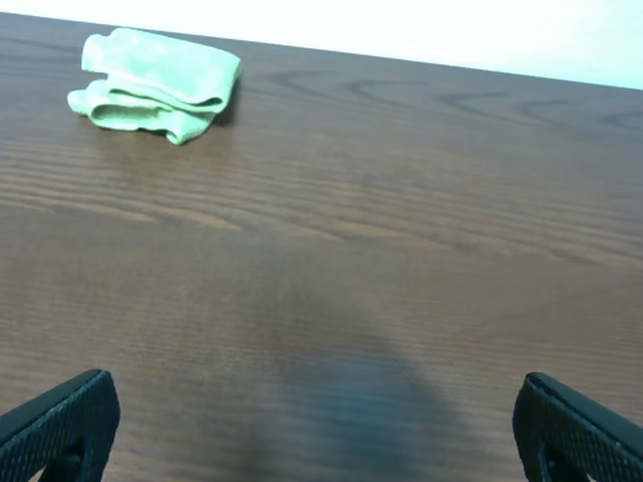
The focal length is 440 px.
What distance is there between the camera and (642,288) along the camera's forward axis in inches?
12.80

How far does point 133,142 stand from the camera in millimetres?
379

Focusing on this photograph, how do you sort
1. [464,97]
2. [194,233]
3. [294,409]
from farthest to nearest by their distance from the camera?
[464,97] → [194,233] → [294,409]

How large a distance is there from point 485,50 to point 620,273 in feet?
1.24

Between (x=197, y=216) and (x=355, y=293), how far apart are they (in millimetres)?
132

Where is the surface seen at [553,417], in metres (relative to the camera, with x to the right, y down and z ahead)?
(0.043, 0.033, 0.081)

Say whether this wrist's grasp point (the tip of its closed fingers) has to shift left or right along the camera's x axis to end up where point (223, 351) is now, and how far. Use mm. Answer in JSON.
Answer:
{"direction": "left", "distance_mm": 54}

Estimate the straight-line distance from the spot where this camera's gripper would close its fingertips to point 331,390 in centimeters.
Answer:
15.3

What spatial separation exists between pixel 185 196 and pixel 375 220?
0.15 meters

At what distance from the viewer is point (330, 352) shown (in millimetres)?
256

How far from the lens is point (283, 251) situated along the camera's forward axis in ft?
1.01

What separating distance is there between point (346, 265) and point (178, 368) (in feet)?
0.42

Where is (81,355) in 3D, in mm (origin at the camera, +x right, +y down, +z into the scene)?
(-133, 63, 236)

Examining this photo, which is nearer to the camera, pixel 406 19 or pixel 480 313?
pixel 480 313

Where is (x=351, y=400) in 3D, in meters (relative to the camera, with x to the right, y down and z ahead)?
(0.016, 0.087, 0.237)

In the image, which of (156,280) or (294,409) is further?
(156,280)

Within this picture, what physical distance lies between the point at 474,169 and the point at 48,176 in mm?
366

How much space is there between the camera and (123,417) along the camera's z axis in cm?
21.6

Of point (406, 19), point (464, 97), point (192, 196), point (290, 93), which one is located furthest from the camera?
point (406, 19)

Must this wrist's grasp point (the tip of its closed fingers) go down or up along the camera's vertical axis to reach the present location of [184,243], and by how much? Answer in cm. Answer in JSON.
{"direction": "up", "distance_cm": 3.2}

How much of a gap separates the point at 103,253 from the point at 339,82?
1.108 feet

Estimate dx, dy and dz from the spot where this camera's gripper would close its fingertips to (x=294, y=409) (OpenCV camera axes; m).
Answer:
(-0.012, 0.055, 0.135)

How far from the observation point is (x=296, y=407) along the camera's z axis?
0.23m

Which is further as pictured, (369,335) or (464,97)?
(464,97)

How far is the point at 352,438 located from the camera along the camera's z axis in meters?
0.22

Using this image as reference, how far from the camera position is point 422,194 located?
1.228 ft

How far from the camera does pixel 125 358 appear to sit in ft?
0.78
